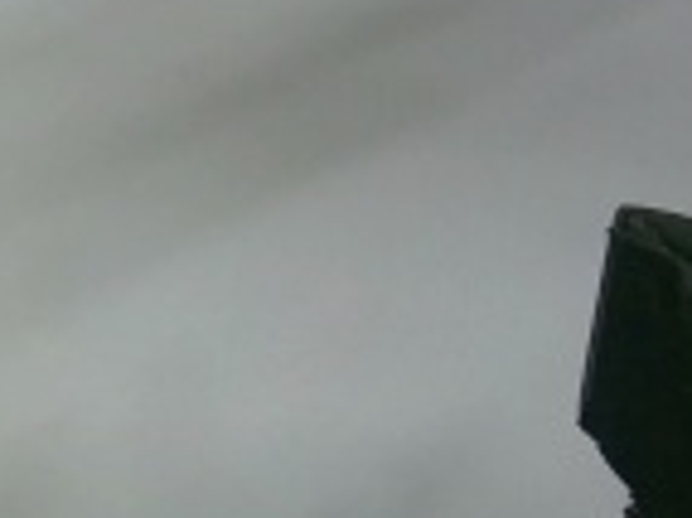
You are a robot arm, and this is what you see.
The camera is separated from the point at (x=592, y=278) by 0.237 meters.
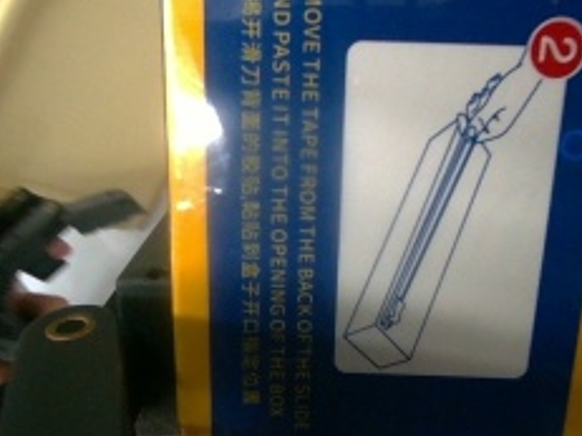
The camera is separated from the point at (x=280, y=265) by 0.068 meters.
